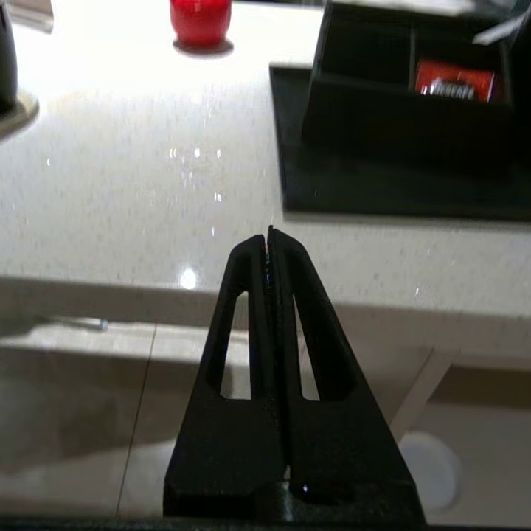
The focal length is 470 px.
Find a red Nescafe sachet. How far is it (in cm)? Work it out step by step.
Pixel: (444, 80)
Edge pixels: (416, 75), (493, 87)
Apparent size = √((493 − 416)² + (87 − 75)²) = 78 px
Actual size ≈ 6.3 cm
Distance from the camera = focal length × actual size ÷ apparent size = 470 × 6.3 ÷ 78 = 38.0 cm
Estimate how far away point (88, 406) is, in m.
1.120
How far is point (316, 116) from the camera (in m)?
0.392
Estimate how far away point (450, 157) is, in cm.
38.2
